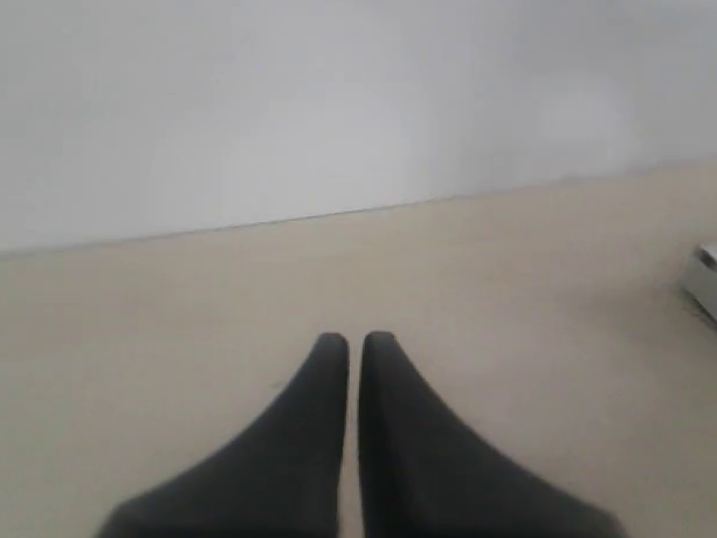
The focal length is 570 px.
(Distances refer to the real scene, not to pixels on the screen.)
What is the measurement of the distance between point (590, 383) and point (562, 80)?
0.861ft

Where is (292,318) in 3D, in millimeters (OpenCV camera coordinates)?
(-52, 39, 458)

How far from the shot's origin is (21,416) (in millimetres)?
382

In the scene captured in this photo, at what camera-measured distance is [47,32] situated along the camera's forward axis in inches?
13.49

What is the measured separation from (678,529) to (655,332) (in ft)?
0.532

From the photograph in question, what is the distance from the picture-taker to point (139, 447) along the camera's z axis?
0.376 m

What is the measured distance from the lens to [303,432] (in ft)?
0.254

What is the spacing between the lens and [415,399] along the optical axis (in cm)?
8.7

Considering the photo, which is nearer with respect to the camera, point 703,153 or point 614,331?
point 614,331

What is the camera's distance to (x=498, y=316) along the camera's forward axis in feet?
1.578

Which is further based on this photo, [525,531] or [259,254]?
[259,254]

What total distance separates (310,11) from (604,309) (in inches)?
13.39

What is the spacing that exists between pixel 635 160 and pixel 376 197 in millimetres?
305

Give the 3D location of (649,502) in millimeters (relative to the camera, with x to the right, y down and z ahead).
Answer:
(190, 152, 387)

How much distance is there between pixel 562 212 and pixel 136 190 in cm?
40.2

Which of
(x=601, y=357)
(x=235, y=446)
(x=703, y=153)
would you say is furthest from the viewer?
(x=703, y=153)

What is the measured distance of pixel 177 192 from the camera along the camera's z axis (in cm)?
47.1

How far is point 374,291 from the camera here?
0.486 meters

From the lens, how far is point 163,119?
414 millimetres

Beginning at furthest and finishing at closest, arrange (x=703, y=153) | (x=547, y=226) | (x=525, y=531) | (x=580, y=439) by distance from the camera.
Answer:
(x=703, y=153)
(x=547, y=226)
(x=580, y=439)
(x=525, y=531)

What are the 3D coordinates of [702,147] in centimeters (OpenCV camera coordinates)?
(39.1, -13.8, 65.5)

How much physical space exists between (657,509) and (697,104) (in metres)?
0.418

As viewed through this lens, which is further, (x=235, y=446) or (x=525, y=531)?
(x=235, y=446)
